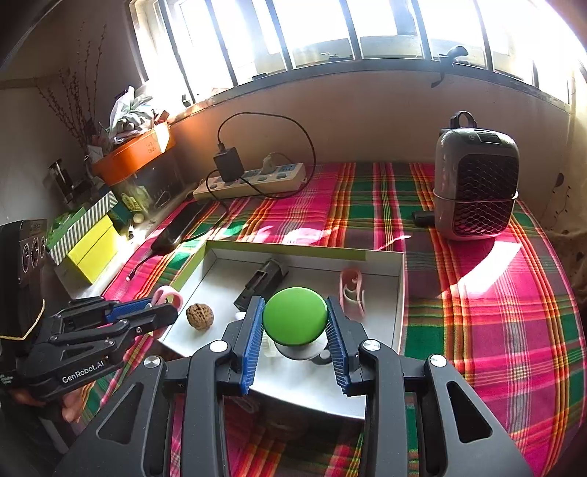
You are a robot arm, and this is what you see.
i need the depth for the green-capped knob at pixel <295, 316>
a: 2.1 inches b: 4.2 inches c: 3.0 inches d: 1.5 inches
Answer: b
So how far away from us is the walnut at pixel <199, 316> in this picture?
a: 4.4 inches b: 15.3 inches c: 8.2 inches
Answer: c
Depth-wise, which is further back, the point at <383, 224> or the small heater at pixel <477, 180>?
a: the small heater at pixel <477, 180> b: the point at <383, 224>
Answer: b
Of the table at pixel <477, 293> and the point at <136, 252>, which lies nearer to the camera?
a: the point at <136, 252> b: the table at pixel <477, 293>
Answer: b
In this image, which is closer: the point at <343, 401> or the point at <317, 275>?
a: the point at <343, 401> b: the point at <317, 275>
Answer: a
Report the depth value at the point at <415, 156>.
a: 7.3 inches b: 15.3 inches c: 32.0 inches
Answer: b
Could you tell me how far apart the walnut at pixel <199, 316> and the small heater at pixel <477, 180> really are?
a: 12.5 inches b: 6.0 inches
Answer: a
